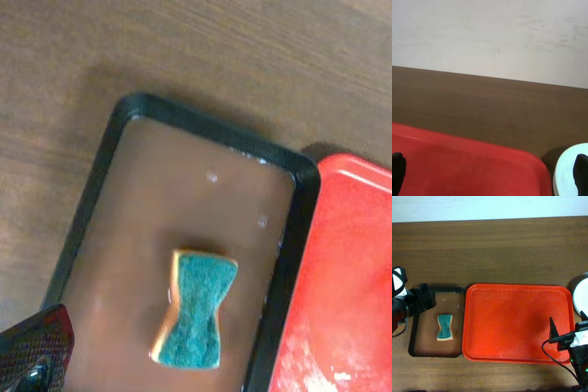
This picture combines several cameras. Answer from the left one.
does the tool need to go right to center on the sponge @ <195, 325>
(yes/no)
no
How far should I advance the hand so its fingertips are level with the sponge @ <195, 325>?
13.7 cm
